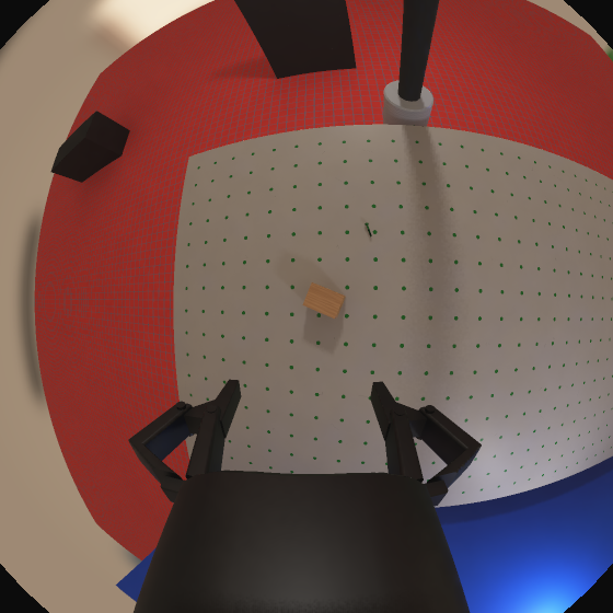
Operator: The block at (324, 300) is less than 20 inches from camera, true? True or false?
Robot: true
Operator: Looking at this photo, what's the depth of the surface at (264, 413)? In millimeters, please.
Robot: Looks like 384 millimeters.
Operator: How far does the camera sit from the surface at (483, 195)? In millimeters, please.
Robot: Its depth is about 294 millimeters.
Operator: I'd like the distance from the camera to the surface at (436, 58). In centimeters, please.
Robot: The surface at (436, 58) sits about 91 centimeters away.
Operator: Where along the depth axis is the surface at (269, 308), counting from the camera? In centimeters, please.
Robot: I'd estimate 38 centimeters.
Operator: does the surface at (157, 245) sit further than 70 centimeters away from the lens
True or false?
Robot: true
